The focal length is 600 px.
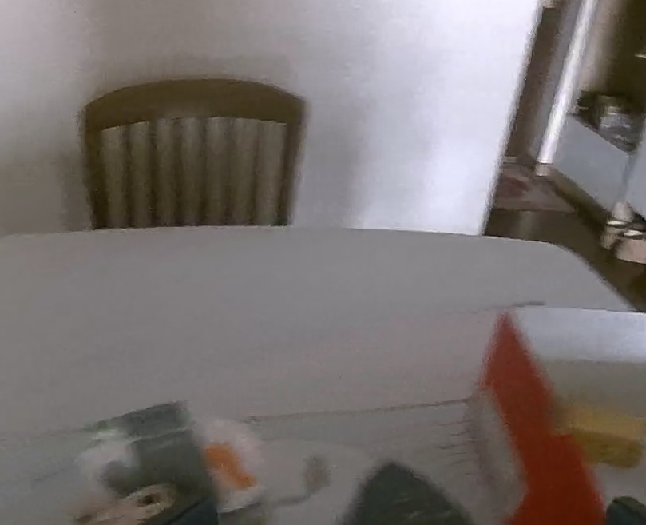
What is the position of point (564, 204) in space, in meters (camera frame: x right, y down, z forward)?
(1.203, -0.323, 2.834)

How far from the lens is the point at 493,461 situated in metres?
0.382

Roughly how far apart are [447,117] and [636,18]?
6.554 feet

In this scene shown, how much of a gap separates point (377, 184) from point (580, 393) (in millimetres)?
1039

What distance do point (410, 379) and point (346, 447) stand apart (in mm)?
95

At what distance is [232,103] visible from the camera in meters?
1.129

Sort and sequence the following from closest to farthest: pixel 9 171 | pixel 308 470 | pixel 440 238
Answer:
pixel 308 470
pixel 440 238
pixel 9 171

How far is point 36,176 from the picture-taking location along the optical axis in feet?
3.990

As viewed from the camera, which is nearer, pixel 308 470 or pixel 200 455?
pixel 200 455

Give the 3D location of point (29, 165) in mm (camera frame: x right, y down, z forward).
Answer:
(-657, -234, 1200)

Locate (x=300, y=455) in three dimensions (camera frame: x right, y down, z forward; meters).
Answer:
(-0.017, 0.132, 0.396)

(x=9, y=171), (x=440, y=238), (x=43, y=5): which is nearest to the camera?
(x=440, y=238)

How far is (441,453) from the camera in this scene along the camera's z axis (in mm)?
406

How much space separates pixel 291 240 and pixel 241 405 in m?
0.257

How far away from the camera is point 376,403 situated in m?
0.447

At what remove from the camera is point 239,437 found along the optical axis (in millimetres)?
336

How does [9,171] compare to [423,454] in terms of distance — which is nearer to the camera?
[423,454]

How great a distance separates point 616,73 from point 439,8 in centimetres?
203.9

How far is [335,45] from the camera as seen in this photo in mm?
1227

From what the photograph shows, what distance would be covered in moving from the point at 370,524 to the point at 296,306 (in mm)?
241

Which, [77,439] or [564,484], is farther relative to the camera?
[77,439]

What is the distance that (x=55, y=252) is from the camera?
1.954ft

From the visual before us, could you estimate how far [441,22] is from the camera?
4.067 ft
